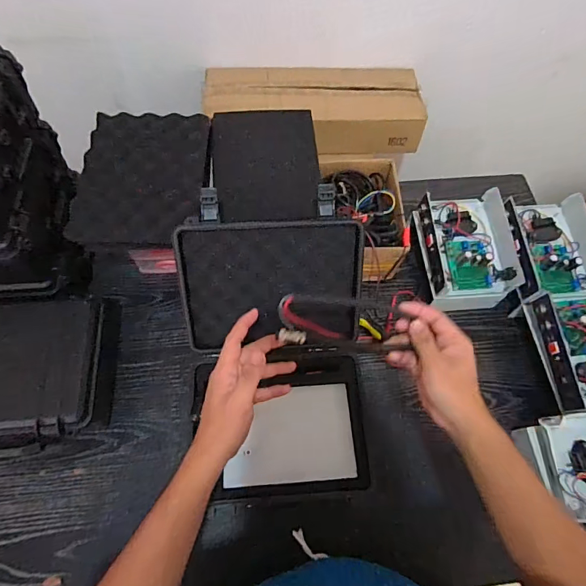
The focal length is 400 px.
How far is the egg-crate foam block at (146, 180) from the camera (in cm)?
68.1
